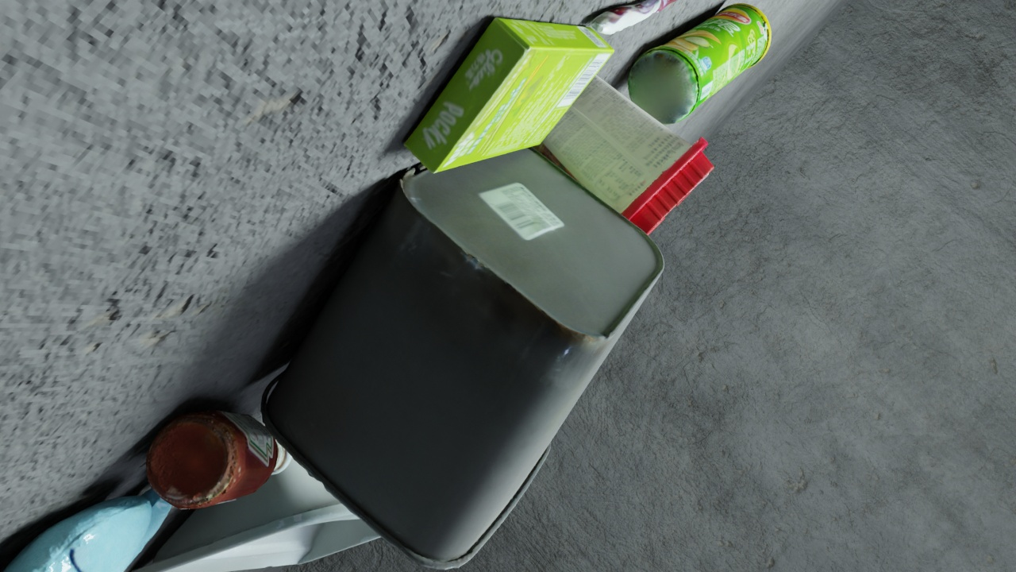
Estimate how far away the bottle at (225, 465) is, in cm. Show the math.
Edge pixels: (145, 461), (289, 461)
True size parallel to the image plane ≈ 10.4 cm
Size in the image = 289 - 145 = 144 px
Focal length ≈ 730 px
Distance = focal length · true size / size in the image = 730 · 10.4 / 144 = 52.7 cm
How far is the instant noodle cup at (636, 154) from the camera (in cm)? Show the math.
Edge pixels: (571, 105), (690, 192)
True size parallel to the image plane ≈ 11.8 cm
Size in the image = √((690 - 571)² + (192 - 105)²) = 147 px
Distance = focal length · true size / size in the image = 730 · 11.8 / 147 = 58.6 cm
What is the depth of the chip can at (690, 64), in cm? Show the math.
Edge pixels: (637, 105), (761, 10)
True size parallel to the image plane ≈ 15.8 cm
Size in the image = √((761 - 637)² + (105 - 10)²) = 156 px
Distance = focal length · true size / size in the image = 730 · 15.8 / 156 = 73.9 cm
